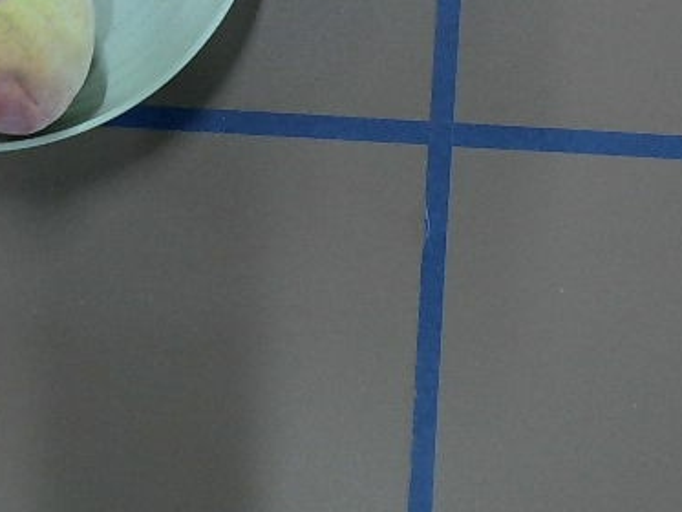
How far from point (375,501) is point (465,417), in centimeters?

5.2 cm

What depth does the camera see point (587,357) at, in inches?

14.6 in

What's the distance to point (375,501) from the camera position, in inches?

14.6 in

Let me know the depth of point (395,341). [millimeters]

367 mm

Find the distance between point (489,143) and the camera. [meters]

0.366 m

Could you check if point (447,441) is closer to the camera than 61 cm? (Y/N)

Y

